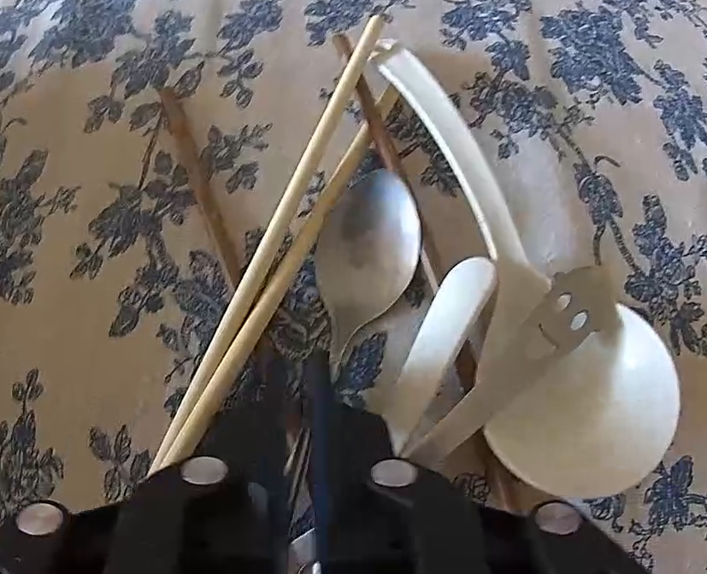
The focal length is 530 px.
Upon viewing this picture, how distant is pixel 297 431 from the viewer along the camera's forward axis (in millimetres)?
136

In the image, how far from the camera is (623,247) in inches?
6.44

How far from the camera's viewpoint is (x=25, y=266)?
0.493 ft

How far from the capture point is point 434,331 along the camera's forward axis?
0.455ft

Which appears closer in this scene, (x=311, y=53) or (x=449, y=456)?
(x=449, y=456)

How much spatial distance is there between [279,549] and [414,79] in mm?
141

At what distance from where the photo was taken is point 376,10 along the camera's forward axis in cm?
20.3

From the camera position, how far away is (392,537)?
0.238 feet

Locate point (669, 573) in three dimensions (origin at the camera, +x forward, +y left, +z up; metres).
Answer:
(0.122, -0.098, -0.089)

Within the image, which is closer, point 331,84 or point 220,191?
point 220,191

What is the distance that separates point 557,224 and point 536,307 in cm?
4.4

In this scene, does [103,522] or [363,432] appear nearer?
[103,522]

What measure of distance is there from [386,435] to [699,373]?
12.2 centimetres

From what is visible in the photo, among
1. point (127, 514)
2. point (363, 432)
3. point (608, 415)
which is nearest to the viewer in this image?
point (127, 514)

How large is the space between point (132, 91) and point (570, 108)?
172mm

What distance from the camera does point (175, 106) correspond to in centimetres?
17.8

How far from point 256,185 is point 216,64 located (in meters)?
0.061

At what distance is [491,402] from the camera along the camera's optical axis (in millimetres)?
128

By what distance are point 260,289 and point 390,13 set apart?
0.135 meters

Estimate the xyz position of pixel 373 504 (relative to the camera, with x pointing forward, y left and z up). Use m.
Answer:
(0.077, -0.004, -0.034)

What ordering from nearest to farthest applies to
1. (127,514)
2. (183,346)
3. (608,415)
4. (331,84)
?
(127,514), (608,415), (183,346), (331,84)

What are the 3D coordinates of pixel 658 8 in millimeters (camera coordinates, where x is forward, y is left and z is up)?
(223, -172, 145)

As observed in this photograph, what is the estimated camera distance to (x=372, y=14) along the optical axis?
202mm
